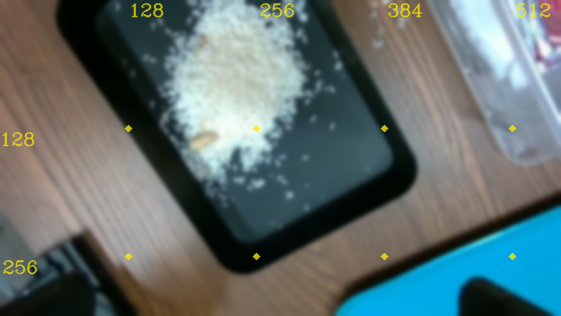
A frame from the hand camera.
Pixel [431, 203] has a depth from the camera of 35.3 centimeters.
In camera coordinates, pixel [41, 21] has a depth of 33.0 centimeters.
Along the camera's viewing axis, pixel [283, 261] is 37.4 centimeters out.
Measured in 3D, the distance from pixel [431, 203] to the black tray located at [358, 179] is 7.2 centimeters.
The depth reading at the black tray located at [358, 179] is 34.9 centimeters.
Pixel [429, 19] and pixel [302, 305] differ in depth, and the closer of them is pixel [429, 19].
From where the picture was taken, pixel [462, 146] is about 33.8 centimeters away.
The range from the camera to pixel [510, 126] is 32.5 centimeters.
